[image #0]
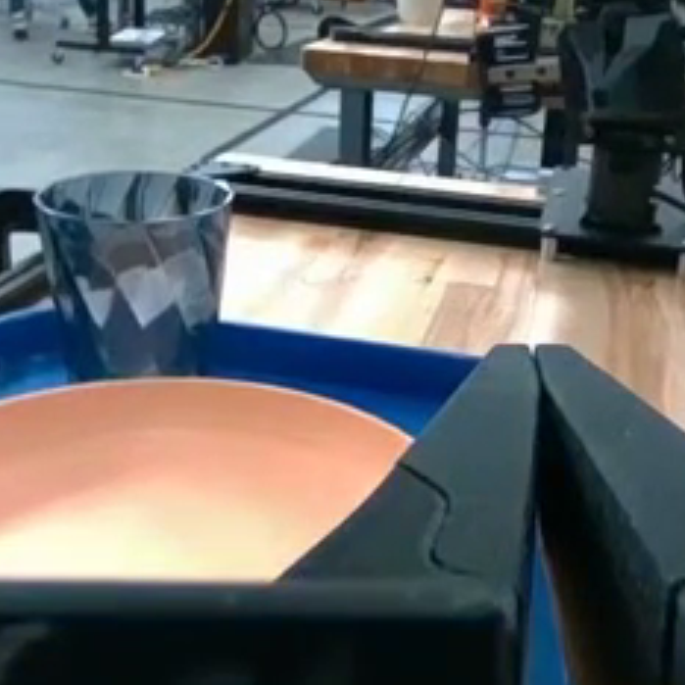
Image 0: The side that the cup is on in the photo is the left.
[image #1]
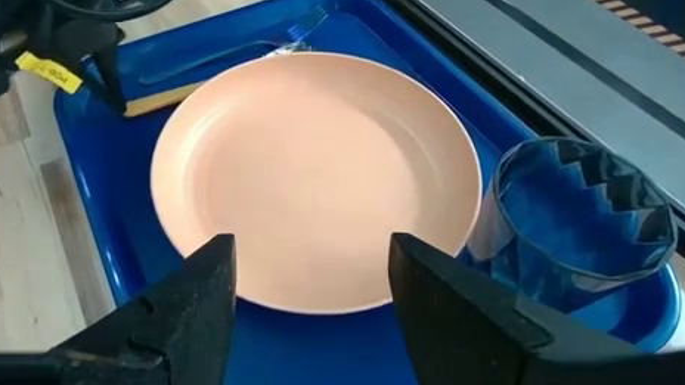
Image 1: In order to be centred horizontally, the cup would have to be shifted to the left.
